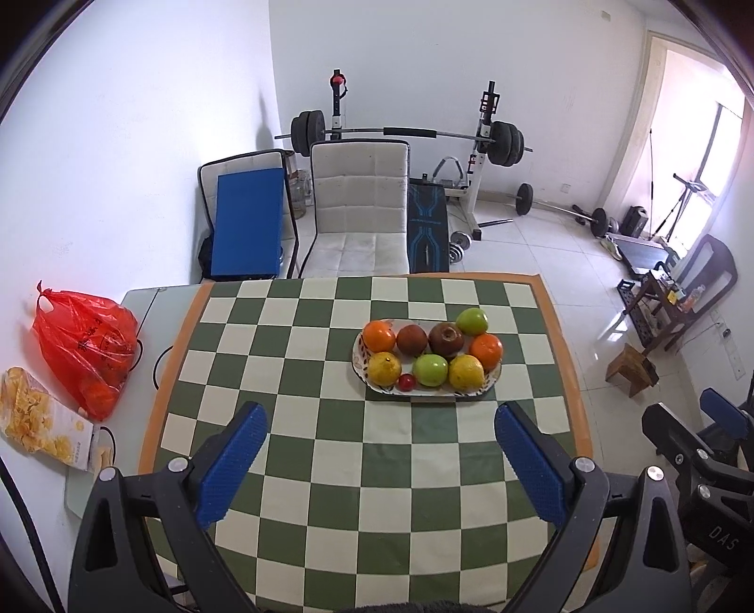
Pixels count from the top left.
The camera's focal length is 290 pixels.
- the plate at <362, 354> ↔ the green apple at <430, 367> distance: 127 mm
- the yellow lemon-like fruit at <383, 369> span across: 56 mm
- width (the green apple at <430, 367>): 59 mm
